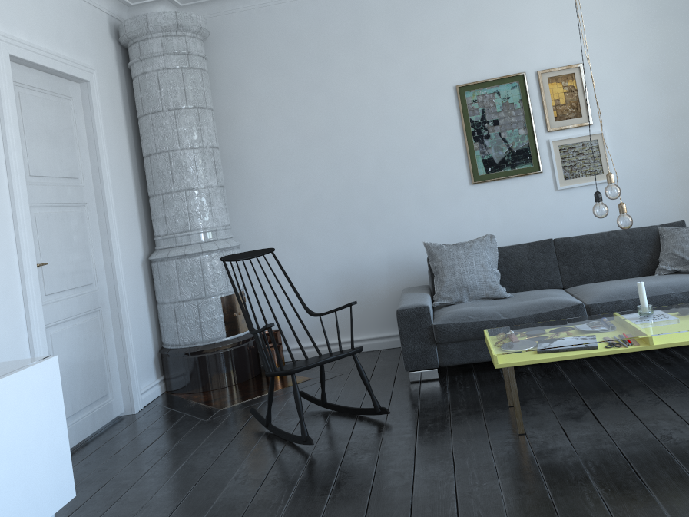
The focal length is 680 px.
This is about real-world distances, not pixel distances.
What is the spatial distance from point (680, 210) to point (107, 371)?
14.4 feet

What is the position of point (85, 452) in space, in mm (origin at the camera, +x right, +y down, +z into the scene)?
(-1519, 1125, 4131)

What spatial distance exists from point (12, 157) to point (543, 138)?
3.82 m

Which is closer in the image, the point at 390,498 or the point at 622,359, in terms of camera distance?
the point at 390,498

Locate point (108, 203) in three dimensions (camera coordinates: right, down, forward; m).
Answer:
(-1.67, -0.39, 4.76)

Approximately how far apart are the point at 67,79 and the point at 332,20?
2.17 m

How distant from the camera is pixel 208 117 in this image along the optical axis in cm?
527

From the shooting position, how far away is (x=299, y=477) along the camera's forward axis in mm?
3214

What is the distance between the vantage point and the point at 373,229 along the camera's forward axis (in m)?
5.58

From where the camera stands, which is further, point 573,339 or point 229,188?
point 573,339

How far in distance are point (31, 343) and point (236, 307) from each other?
177cm

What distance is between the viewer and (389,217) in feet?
18.2

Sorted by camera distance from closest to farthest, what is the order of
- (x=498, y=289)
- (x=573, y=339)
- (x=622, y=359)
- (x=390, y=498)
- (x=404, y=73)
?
(x=390, y=498) < (x=622, y=359) < (x=498, y=289) < (x=404, y=73) < (x=573, y=339)

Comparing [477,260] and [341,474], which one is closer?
[341,474]

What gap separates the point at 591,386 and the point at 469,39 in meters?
2.90

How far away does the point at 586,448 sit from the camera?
3019 millimetres

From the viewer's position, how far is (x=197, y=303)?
202 inches

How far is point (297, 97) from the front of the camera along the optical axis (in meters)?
5.57

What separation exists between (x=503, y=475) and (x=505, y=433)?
481 mm

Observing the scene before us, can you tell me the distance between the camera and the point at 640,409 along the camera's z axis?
133 inches

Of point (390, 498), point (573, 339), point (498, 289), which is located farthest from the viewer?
point (573, 339)

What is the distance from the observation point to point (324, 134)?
557cm

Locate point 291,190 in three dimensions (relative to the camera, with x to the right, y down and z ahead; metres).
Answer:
(-0.44, -0.57, 5.64)
